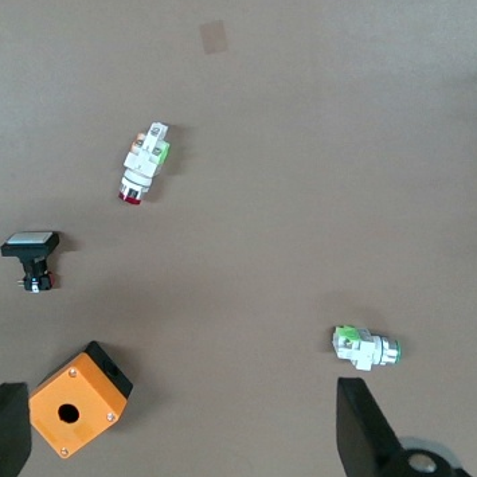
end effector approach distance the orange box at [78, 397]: 33 cm
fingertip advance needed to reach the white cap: 35 cm
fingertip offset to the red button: left: 6 cm / up: 6 cm / forward: 34 cm
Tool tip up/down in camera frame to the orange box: down
